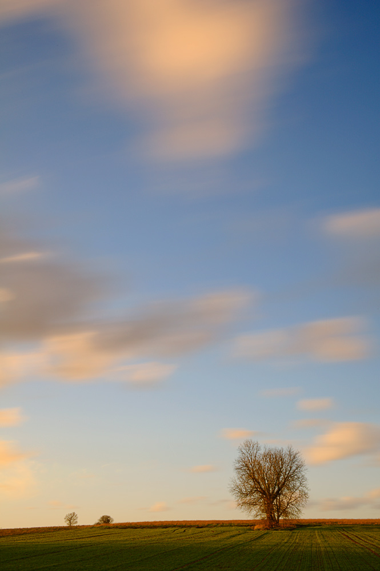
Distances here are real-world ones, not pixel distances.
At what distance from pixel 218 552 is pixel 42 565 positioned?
1577cm

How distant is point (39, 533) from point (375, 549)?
51.7m

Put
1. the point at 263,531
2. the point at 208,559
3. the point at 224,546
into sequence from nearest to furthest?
the point at 208,559 < the point at 224,546 < the point at 263,531

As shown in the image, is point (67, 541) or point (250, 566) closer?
point (250, 566)

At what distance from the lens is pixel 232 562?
36.8m

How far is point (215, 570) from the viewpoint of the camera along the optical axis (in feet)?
106

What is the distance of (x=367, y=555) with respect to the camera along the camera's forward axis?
129 feet

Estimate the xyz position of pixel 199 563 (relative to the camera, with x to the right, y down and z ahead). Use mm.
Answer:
(682, 19550, 36125)

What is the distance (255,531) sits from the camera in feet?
245

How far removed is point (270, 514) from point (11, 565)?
2077 inches

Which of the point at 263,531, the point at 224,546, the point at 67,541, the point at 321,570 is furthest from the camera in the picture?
the point at 263,531

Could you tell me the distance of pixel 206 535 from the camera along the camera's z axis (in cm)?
6638

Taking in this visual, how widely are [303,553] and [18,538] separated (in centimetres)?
3794

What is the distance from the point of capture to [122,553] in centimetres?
4512

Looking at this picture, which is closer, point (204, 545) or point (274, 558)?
point (274, 558)

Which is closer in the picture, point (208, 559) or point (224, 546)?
point (208, 559)

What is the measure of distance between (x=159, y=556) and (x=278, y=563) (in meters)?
10.7

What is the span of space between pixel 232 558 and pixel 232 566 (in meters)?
5.37

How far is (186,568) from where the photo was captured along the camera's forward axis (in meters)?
33.6

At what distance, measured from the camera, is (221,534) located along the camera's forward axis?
68188mm

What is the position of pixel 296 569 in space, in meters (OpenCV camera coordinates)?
(6.82, 18.21, 33.03)

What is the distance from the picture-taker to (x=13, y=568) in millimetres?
33969

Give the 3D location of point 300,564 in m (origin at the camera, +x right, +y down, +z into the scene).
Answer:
(7.61, 19.17, 35.34)
